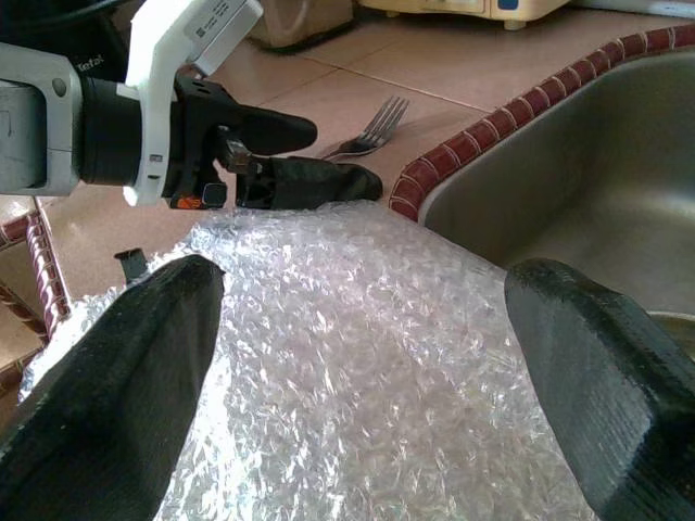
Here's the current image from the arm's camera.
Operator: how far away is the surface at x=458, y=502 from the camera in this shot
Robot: Roughly 10.9 cm.
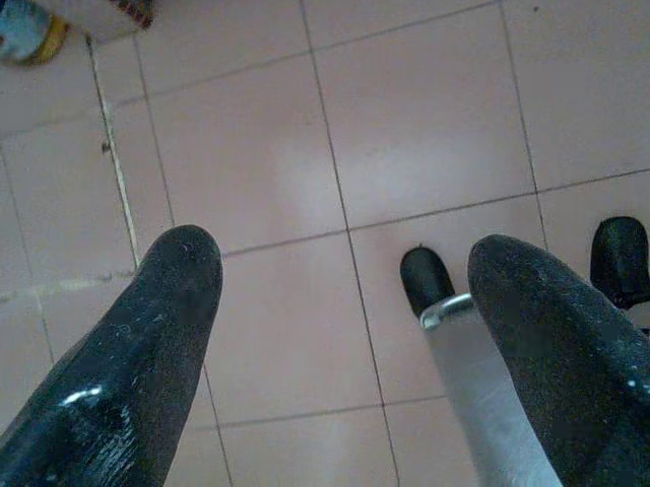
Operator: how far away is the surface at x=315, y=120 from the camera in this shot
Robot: Roughly 66.6 cm.
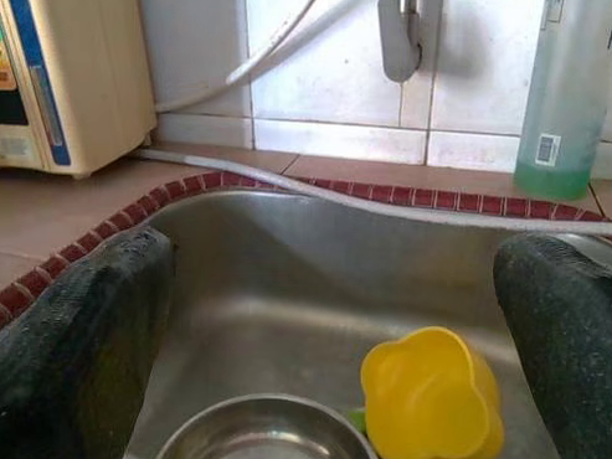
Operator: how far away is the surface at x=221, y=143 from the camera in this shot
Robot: Roughly 57.4 cm.
